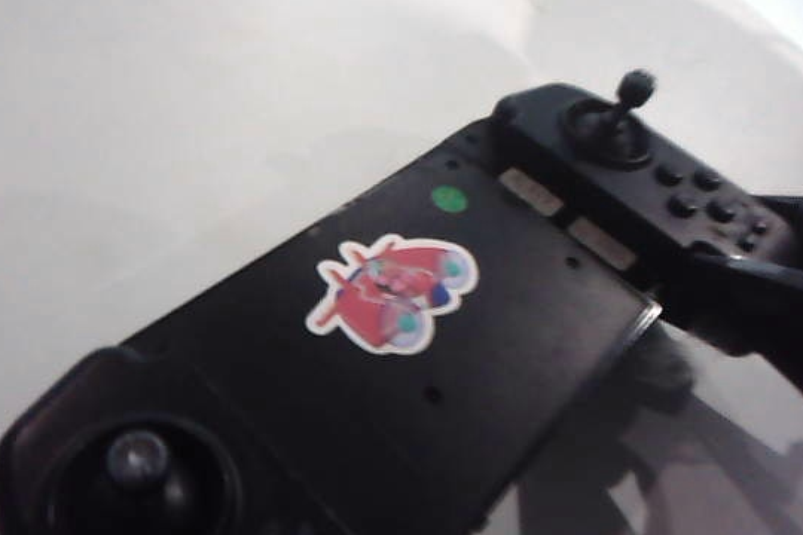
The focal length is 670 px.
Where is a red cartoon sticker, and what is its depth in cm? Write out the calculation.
Pixel: (388, 290)
Endpoints: (325, 280), (457, 307)
Apparent span = √((457 - 325)² + (307 - 280)²) = 135 px
True span ≈ 3.4 cm
Depth = focal length × true span / apparent span = 670 × 3.4 / 135 = 16.9 cm
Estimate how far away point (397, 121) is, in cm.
24.3
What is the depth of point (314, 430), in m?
0.138
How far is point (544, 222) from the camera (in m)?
0.196
